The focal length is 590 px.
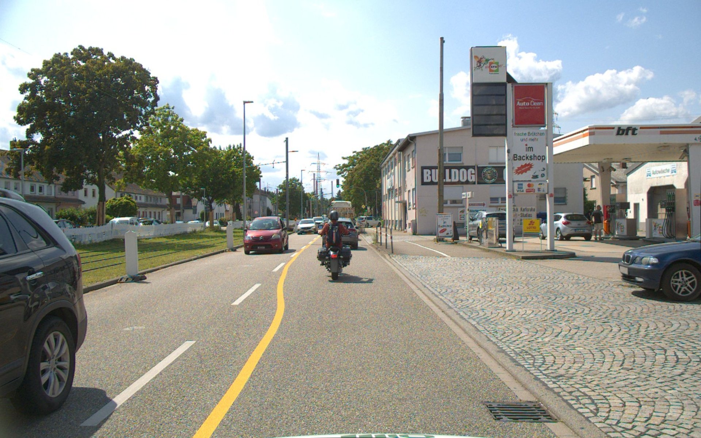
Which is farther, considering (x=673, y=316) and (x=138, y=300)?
(x=138, y=300)

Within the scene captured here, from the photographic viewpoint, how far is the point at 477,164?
46.3 m

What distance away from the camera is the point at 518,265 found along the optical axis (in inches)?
670

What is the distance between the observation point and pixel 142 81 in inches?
1454

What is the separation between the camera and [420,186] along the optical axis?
4613 centimetres

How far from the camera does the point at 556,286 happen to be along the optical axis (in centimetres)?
1202

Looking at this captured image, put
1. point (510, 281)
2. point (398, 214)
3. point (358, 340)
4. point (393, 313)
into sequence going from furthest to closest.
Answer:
point (398, 214) → point (510, 281) → point (393, 313) → point (358, 340)

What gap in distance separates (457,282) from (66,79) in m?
29.5

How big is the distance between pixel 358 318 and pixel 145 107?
1320 inches

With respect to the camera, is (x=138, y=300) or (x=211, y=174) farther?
(x=211, y=174)

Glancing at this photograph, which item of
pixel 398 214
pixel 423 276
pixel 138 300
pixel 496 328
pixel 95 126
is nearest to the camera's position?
pixel 496 328

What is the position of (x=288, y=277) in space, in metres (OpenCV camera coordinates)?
(-1.72, 1.50, 15.07)

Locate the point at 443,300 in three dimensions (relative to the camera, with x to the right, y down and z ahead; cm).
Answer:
(159, 149, 1078)

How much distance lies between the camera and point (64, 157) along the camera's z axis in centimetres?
3368

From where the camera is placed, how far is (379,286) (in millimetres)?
13143

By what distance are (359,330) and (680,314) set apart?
4.65 metres

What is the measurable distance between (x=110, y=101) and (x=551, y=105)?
2557 centimetres

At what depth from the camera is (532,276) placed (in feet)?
45.8

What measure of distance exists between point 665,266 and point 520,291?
264 cm

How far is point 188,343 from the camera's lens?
7.18m

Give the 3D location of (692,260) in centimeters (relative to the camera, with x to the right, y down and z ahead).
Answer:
(576, 74, 1011)

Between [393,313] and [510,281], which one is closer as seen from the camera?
[393,313]

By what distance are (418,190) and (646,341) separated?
130ft
